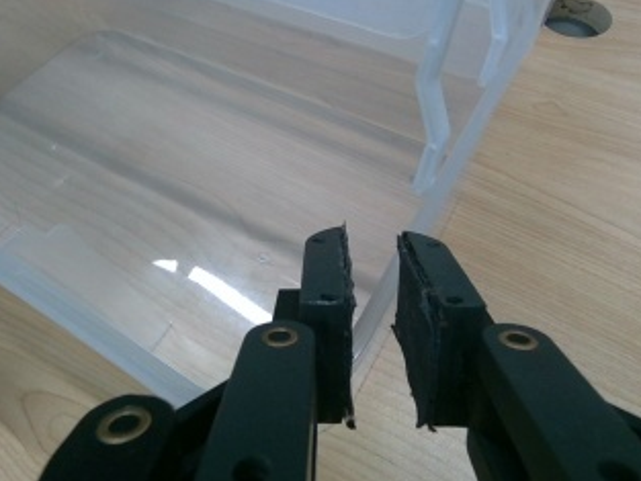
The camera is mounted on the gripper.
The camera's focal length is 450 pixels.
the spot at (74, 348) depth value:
214 millimetres
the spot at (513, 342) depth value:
69 millimetres
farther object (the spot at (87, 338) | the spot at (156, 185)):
The spot at (156, 185)
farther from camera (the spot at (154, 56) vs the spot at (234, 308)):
The spot at (154, 56)
